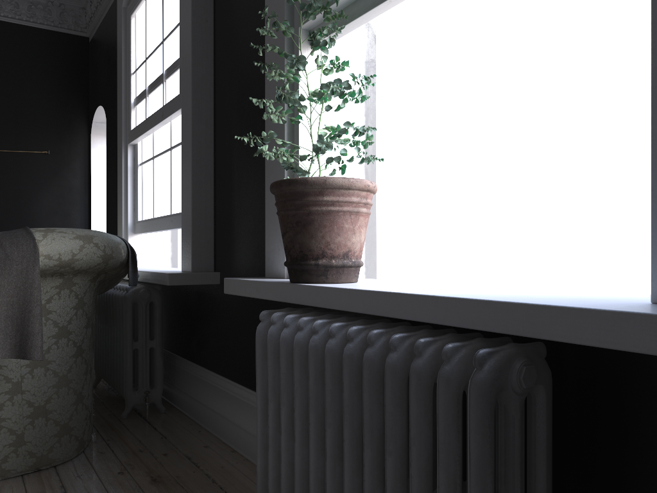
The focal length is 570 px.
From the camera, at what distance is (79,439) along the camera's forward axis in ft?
9.39

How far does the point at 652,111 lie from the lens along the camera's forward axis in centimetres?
109

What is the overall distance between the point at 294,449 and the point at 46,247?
4.78ft

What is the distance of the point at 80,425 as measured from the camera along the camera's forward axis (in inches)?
113

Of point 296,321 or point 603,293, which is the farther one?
point 296,321

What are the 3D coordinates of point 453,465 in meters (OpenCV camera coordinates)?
(0.26, 0.43, 1.18)

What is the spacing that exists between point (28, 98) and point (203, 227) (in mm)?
4230

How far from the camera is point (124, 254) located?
2.92m

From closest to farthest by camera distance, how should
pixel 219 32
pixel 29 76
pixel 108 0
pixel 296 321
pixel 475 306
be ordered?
pixel 475 306, pixel 296 321, pixel 219 32, pixel 108 0, pixel 29 76

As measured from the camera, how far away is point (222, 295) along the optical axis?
3.19m

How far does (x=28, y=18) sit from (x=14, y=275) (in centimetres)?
506

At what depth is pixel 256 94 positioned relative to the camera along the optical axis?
111 inches

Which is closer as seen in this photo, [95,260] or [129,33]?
[95,260]

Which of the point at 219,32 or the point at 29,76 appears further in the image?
the point at 29,76

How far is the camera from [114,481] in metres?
2.54

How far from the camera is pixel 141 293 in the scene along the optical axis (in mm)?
3532

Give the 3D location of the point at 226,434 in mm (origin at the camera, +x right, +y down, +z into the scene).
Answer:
(-542, 939, 3031)

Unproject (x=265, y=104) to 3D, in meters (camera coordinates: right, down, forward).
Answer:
(-0.22, -0.54, 2.01)

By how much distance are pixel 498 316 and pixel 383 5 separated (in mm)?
1214

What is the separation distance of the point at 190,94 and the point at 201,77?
0.39ft

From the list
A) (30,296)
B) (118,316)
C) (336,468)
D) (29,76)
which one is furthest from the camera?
(29,76)

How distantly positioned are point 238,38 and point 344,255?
1686 mm

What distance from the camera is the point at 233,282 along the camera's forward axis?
2.32 m
